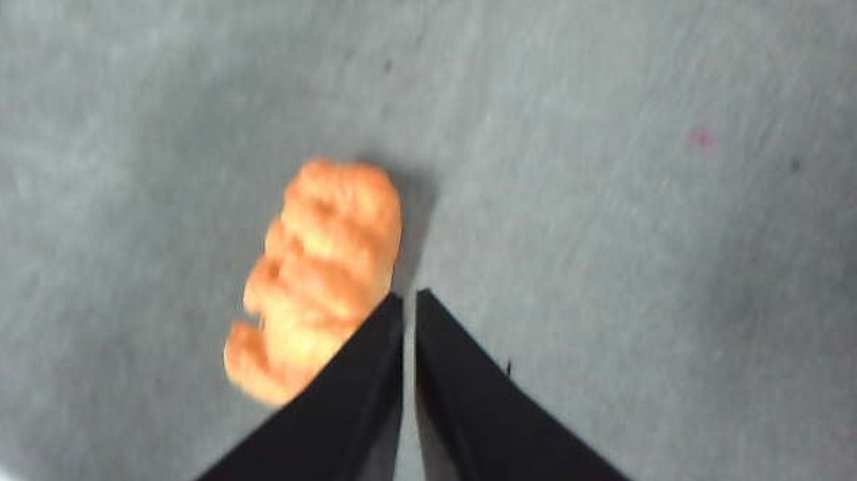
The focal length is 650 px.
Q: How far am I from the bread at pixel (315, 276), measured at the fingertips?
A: around 16.2 centimeters
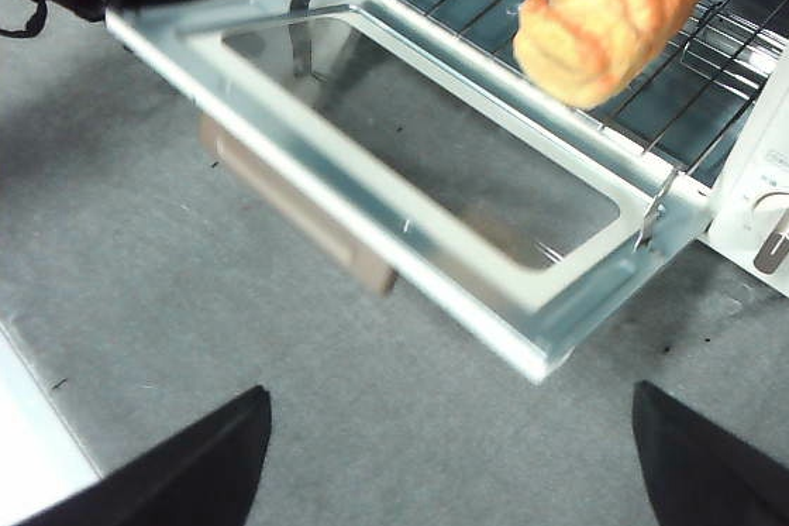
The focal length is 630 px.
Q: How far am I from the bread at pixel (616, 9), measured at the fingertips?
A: around 23.0 centimeters
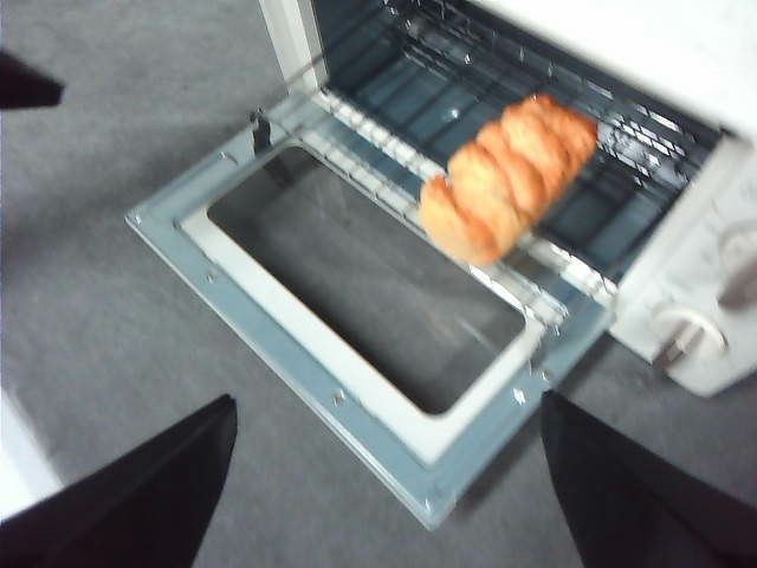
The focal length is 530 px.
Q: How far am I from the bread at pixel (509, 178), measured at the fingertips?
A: around 18.9 centimeters
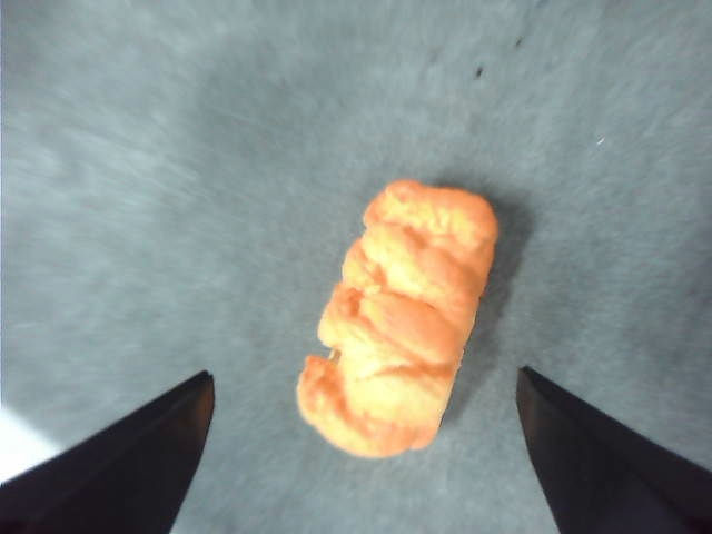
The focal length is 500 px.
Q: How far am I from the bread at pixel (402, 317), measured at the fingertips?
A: around 6.6 centimeters
